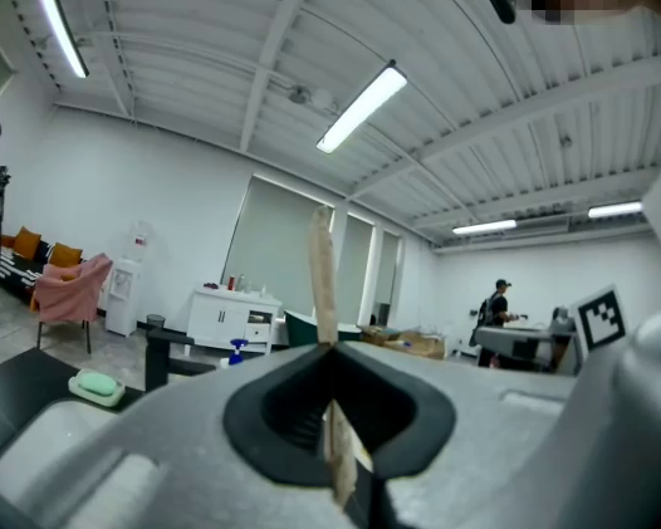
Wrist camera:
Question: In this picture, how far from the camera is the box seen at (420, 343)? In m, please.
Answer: Roughly 2.456 m.

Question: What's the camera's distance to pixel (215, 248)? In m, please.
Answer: Roughly 2.259 m.

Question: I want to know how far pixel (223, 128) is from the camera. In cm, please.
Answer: Roughly 201.7 cm.

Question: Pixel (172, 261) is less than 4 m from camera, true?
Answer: Yes.

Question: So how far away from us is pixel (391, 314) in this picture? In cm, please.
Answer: Roughly 396.8 cm.

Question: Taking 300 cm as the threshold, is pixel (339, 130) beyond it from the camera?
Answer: No.

